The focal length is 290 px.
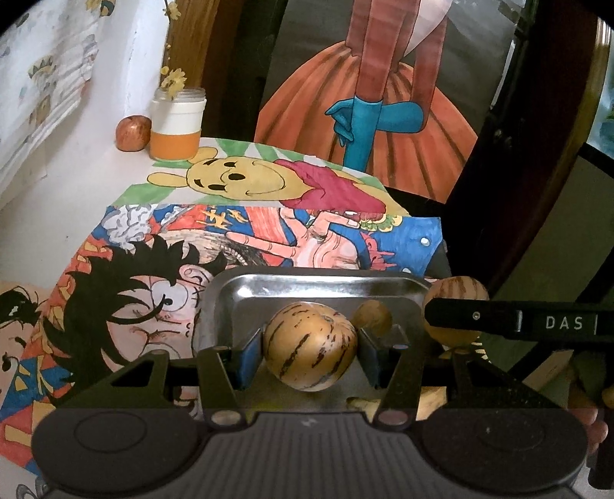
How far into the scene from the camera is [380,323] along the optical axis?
0.19 meters

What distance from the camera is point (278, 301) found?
0.21m

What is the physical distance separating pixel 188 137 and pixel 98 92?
17.8 cm

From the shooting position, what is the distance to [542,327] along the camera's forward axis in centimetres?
9.8

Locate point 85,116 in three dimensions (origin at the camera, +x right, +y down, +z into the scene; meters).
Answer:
(-0.321, -0.214, 0.270)

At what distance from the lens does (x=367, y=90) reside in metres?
0.58

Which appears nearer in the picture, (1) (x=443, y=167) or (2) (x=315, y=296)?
(2) (x=315, y=296)

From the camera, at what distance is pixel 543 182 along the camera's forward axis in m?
0.54

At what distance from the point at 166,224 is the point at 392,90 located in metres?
0.62

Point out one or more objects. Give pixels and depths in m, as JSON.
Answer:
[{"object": "steel tray", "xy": [307, 282], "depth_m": 0.226}, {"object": "white-and-orange jar", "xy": [179, 127], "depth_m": 0.334}, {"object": "red apple", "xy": [132, 133], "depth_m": 0.343}, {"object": "table", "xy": [238, 238], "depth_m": 0.253}]

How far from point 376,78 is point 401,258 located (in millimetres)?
529

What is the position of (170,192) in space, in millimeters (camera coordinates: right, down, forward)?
(-163, -86, 300)

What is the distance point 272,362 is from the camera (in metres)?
0.13

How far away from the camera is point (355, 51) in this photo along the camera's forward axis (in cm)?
51.9

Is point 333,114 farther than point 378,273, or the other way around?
point 333,114

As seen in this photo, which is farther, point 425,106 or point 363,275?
point 425,106

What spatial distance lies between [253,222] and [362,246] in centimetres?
10.8

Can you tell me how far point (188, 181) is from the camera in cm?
33.1
